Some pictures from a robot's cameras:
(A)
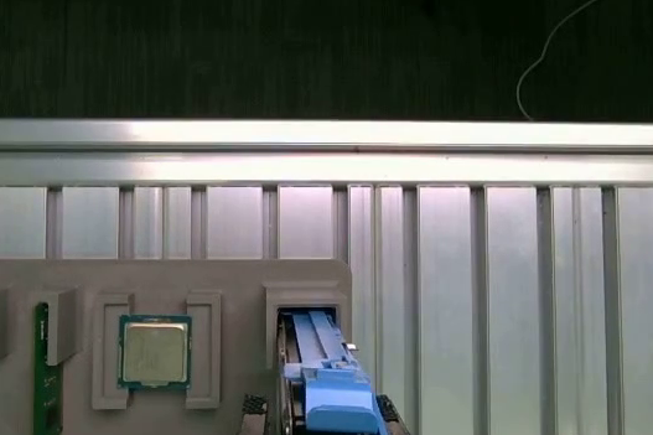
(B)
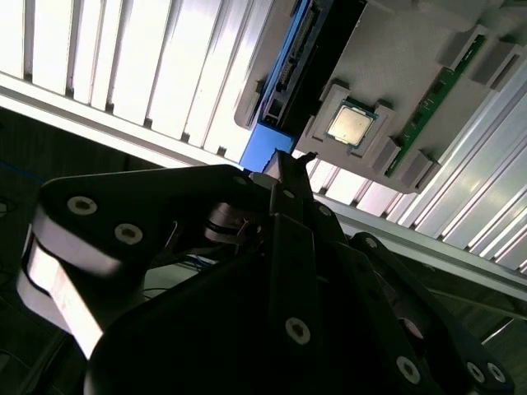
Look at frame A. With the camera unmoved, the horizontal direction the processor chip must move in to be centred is right.
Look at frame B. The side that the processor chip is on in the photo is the right.
